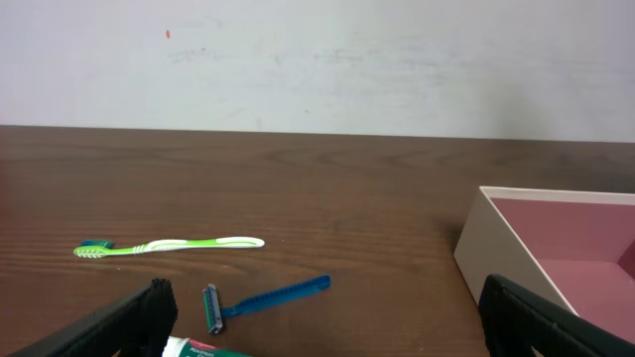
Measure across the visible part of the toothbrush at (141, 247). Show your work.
Real size: about 19.2 cm
Edges: (74, 249), (263, 245)
Apparent size = sqrt((263 - 74)^2 + (249 - 245)^2) = 189 px
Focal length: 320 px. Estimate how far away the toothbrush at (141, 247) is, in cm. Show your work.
Depth = focal length * real size / apparent size = 320 * 19.2 / 189 = 32.5 cm
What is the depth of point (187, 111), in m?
0.59
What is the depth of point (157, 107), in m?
0.58
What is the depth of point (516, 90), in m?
0.60
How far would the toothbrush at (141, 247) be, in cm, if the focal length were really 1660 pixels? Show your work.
Depth = focal length * real size / apparent size = 1660 * 19.2 / 189 = 168.6 cm
